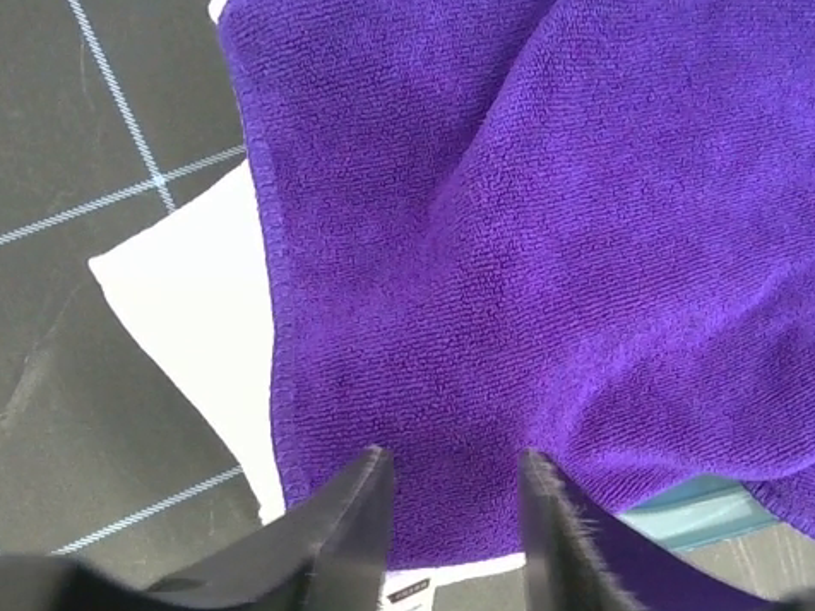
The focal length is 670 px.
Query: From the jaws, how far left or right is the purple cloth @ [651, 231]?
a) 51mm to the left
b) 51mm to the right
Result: b)
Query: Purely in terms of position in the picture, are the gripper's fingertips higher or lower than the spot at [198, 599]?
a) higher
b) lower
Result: a)
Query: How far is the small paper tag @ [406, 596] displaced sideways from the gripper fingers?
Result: 13mm to the left
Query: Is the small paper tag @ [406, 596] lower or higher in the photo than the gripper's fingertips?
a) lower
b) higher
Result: a)
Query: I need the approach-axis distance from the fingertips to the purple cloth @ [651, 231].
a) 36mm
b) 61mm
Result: b)
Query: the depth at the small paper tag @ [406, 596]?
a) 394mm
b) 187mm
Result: b)
